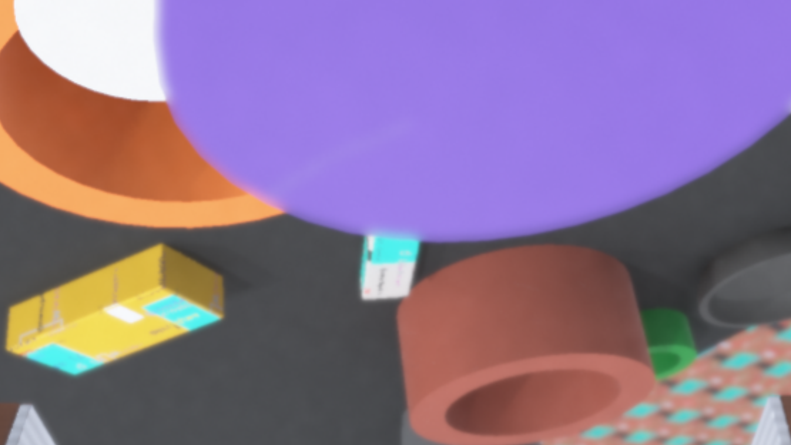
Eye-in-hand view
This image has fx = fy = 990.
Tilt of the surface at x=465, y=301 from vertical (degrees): 0
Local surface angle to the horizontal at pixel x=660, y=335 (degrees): 90
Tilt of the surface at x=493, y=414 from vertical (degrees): 0
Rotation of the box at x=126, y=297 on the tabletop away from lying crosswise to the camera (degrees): 30
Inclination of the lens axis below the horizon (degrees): 31
